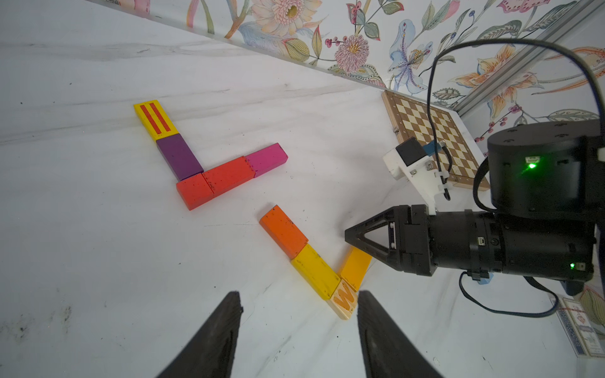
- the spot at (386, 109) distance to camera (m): 0.52
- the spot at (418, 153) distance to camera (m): 0.25
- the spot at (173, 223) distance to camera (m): 0.23
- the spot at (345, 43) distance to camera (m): 0.51
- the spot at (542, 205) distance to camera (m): 0.15
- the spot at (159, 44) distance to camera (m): 0.35
